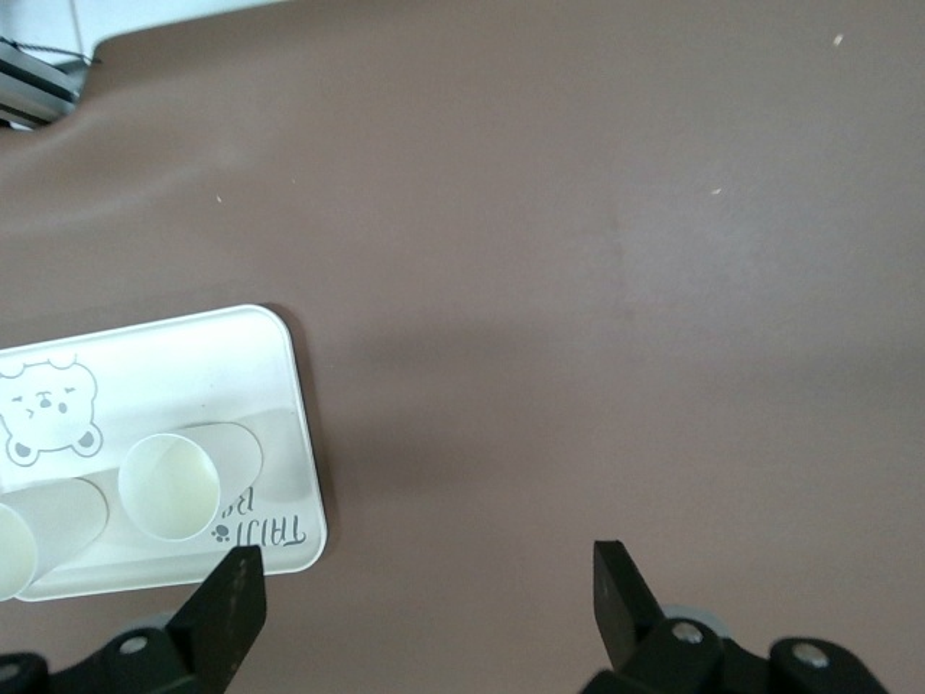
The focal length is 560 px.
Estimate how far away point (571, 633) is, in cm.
43.8
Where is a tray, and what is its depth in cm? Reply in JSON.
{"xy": [276, 363], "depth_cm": 44.7}
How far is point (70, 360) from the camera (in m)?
0.470
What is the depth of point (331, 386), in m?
0.447
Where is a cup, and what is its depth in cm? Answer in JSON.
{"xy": [168, 485], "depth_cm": 41.6}
